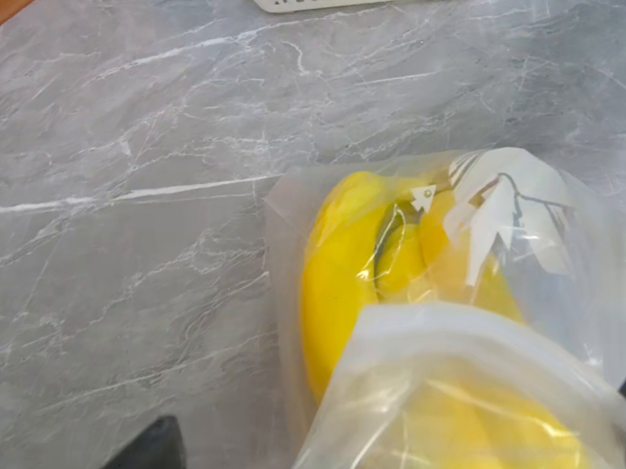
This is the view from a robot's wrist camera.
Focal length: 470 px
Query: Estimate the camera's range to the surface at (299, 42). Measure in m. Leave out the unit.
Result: 0.38
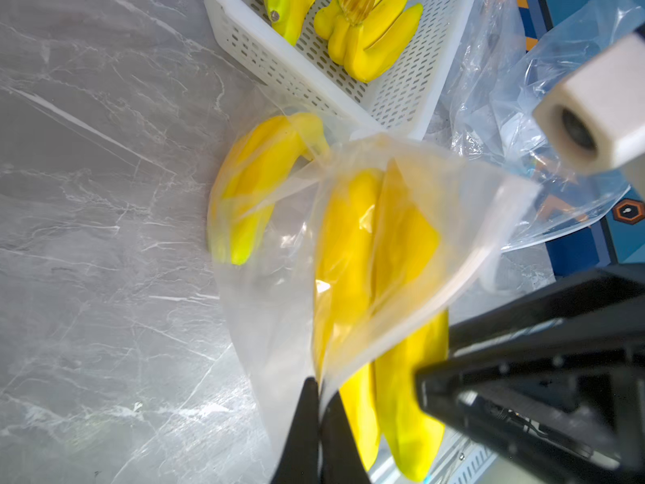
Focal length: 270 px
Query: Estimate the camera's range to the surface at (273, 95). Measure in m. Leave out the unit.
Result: 0.32
